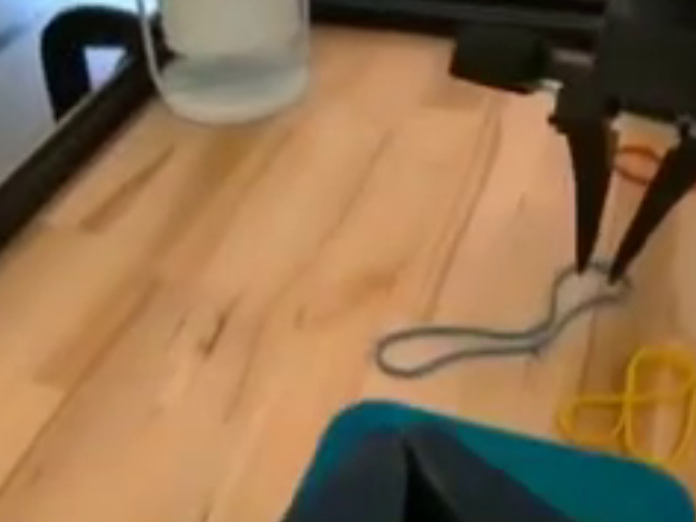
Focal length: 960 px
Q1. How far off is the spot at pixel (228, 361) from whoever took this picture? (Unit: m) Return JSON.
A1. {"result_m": 0.463}

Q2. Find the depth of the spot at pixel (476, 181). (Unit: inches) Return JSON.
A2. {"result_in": 23.0}

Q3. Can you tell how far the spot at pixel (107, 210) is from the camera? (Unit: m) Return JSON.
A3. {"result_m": 0.567}

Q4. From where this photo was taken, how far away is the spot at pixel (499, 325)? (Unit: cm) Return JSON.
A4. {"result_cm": 48.1}

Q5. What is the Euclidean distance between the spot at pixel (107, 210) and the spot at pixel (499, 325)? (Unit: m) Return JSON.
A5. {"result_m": 0.244}

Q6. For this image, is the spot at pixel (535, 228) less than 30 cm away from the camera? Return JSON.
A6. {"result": false}

